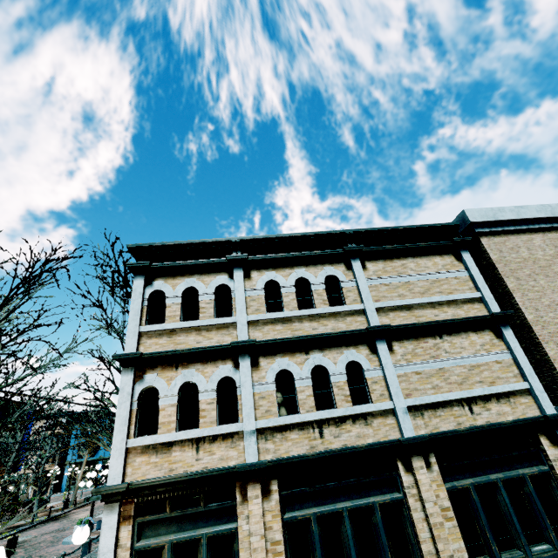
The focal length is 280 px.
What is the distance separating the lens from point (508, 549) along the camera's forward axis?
6309mm

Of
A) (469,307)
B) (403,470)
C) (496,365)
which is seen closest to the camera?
(403,470)

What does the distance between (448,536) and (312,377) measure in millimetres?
4350

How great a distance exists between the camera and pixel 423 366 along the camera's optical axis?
7.90m

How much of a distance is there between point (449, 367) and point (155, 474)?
806 cm

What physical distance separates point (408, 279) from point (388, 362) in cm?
303

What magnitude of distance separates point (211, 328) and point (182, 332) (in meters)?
0.81

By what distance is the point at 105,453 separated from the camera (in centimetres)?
4634

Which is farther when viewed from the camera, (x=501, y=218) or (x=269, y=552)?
(x=501, y=218)

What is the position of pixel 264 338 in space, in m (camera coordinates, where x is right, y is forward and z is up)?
(-0.41, 8.02, -1.72)

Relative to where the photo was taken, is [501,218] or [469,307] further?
[501,218]

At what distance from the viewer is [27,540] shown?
59.6 feet

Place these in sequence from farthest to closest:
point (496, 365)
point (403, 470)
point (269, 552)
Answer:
1. point (496, 365)
2. point (403, 470)
3. point (269, 552)

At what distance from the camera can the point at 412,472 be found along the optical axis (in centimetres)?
664

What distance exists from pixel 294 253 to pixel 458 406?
6311 millimetres

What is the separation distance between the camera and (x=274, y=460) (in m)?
6.44

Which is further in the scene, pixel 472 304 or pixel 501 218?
pixel 501 218

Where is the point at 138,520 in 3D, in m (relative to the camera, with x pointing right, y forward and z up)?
(-3.05, 6.04, -5.24)

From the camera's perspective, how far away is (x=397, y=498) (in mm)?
6512

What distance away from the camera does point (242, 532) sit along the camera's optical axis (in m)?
5.96

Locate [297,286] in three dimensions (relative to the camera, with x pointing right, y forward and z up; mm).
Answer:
(612, 9109, -242)

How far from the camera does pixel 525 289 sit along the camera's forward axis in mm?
9438

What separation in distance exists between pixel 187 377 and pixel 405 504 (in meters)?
6.03
